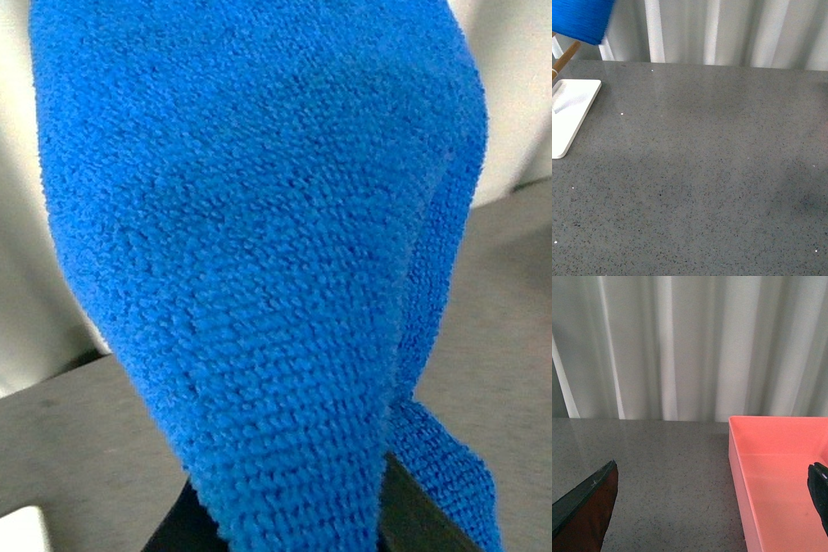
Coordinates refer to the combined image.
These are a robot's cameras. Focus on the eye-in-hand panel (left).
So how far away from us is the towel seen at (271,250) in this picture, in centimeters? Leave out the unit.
7.2
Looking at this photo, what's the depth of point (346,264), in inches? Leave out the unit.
2.9
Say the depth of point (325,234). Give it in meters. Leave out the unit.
0.075
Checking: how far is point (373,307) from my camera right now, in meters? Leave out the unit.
0.073
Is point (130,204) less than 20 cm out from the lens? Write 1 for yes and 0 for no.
1
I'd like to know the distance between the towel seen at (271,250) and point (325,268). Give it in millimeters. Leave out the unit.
8
